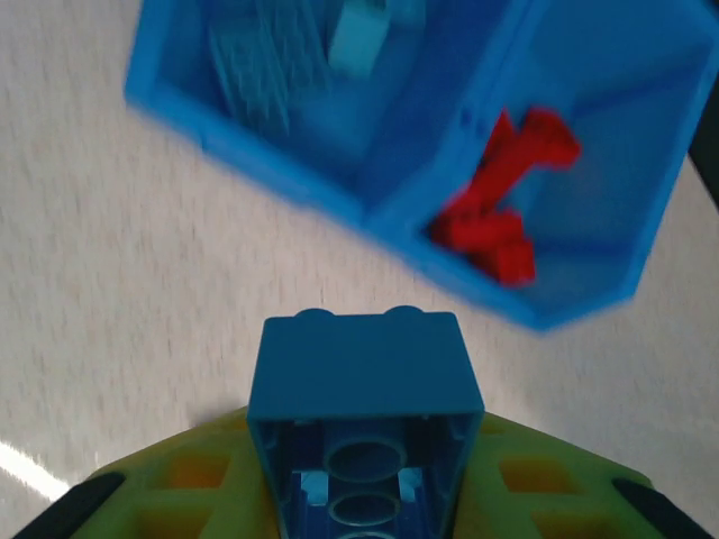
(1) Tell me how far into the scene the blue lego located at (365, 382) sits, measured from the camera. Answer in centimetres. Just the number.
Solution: 6.2
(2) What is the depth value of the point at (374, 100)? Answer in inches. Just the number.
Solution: 12.3
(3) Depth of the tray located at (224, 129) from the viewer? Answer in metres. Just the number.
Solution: 0.228
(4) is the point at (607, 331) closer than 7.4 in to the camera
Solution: No
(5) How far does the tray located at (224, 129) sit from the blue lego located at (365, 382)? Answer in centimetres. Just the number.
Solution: 20.1
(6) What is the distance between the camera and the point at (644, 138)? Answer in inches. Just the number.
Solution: 12.0
